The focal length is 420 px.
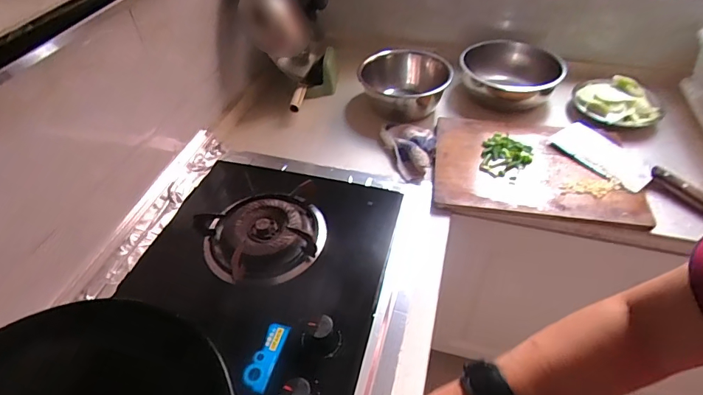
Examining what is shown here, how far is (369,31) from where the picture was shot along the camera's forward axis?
4.337 feet

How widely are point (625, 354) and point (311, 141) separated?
0.721m

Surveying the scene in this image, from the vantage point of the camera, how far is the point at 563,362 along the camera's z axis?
36.9 centimetres

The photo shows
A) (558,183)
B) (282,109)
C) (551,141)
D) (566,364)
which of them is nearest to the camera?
(566,364)

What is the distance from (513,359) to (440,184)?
47.1 cm

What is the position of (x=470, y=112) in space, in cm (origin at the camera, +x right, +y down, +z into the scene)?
(28.2, -20.3, 100.8)

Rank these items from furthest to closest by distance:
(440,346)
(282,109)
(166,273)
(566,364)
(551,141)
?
(440,346) > (282,109) > (551,141) > (166,273) > (566,364)

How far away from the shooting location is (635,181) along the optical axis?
31.85 inches

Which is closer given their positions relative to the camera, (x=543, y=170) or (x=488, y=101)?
(x=543, y=170)

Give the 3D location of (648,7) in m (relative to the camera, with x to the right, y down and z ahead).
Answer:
(0.718, -0.462, 1.024)

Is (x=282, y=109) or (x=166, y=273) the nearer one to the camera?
(x=166, y=273)

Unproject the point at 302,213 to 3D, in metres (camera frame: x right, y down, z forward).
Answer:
(-0.089, 0.028, 0.770)

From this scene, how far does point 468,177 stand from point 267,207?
39.1 centimetres

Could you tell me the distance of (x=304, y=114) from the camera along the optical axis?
0.997 metres

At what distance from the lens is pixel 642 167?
83.0 cm

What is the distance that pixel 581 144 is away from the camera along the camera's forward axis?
884mm

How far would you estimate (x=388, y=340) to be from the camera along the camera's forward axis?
2.021 ft

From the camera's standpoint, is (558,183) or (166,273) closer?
(166,273)

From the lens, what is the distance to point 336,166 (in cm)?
89.7

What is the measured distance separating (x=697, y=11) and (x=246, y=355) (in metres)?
1.254

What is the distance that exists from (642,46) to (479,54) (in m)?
0.408

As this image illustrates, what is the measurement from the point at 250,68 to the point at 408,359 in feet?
2.505

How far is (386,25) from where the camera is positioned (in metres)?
1.288
